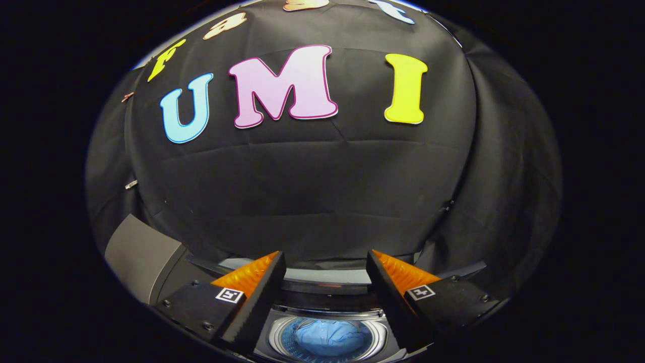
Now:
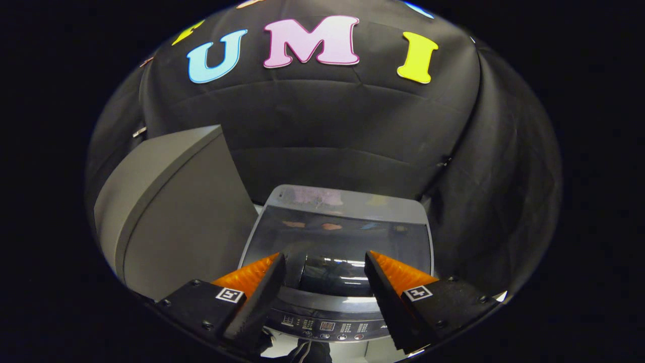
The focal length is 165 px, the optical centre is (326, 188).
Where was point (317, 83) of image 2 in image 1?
[294, 146]
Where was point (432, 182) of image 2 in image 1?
[435, 228]
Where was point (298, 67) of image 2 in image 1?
[270, 127]
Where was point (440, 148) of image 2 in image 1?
[440, 195]
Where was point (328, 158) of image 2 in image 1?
[321, 223]
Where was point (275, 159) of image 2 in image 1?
[266, 226]
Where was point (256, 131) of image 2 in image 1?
[241, 200]
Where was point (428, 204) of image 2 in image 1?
[432, 249]
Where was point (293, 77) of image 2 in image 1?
[267, 140]
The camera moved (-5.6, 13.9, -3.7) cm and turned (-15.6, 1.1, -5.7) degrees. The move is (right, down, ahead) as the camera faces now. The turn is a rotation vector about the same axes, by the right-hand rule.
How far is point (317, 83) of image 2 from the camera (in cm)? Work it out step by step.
In image 1: (294, 146)
Lens distortion: too large to triangulate
Estimated depth ≈ 48.9 cm
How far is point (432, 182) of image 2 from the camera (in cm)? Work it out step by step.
In image 1: (435, 228)
Lens distortion: too large to triangulate
Estimated depth ≈ 84.4 cm
